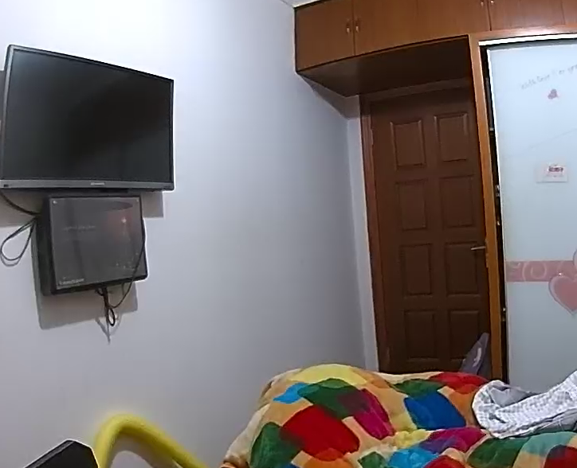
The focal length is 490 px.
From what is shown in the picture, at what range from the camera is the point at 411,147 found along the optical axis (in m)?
3.18

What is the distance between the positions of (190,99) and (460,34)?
1.38m

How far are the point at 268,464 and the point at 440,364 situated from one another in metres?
2.31

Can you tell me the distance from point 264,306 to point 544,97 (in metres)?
1.73

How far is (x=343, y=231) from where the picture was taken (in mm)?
3245

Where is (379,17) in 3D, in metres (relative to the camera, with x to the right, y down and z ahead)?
(0.440, -1.265, 2.614)

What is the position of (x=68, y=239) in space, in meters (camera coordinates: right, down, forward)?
(-0.696, -0.019, 1.448)

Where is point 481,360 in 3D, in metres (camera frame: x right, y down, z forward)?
(1.085, 0.704, 2.561)

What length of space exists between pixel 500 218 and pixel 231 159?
1325mm

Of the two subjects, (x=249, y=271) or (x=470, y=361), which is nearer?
(x=249, y=271)

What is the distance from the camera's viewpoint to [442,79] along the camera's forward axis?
301.2 centimetres

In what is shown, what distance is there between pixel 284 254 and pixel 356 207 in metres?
0.95

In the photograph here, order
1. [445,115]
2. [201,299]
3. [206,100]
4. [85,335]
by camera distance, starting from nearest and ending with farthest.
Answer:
[85,335]
[201,299]
[206,100]
[445,115]

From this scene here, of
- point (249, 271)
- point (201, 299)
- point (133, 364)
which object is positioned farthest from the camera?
point (249, 271)

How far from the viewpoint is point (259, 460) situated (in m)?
1.05

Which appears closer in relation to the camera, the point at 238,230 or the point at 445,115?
the point at 238,230

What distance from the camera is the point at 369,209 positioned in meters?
3.34

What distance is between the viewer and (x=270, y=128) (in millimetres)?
2637

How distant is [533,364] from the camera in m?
2.14

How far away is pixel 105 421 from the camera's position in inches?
59.63

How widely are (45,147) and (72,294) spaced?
0.48 m

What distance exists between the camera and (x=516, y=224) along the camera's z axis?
2.23 m

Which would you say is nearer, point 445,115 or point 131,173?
point 131,173
